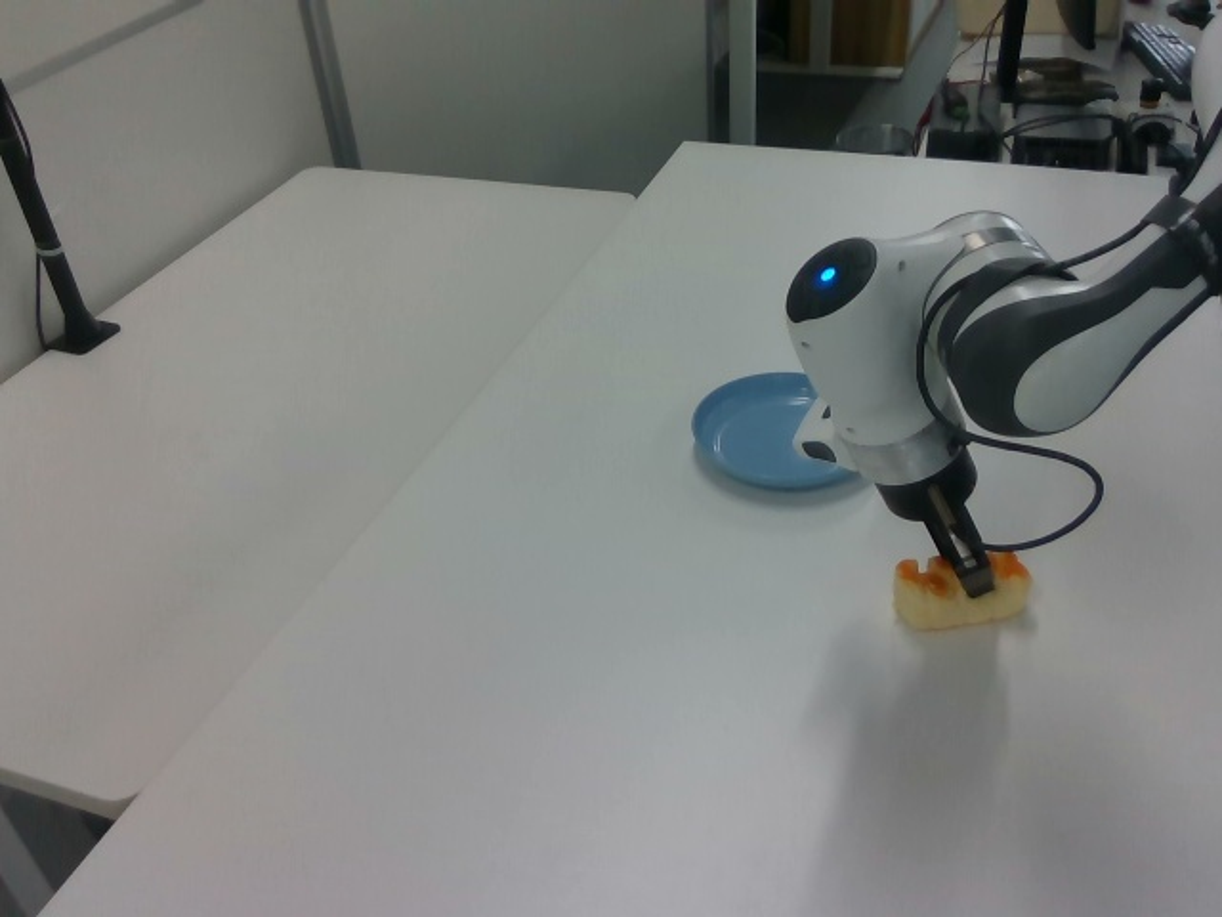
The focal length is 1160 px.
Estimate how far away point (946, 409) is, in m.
0.831
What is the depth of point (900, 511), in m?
0.900
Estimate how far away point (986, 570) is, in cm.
90.0
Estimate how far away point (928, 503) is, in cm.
88.1
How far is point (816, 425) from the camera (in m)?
0.902
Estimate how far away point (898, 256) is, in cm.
76.6
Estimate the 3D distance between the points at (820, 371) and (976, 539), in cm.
23.9
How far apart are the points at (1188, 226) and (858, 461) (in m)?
0.277
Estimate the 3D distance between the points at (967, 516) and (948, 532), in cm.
2.7
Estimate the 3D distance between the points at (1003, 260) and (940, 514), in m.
0.220
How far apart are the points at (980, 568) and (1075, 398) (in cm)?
21.9
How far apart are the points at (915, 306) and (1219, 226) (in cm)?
18.5
